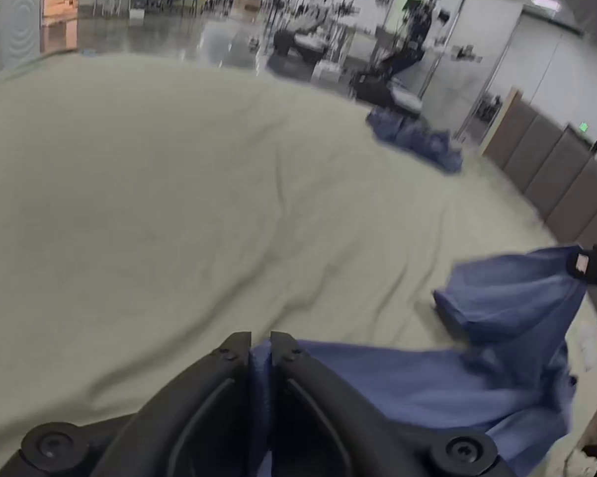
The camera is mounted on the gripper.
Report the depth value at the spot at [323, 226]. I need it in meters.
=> 0.379m.
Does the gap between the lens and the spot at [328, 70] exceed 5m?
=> No.
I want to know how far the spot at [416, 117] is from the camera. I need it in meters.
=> 2.456m.
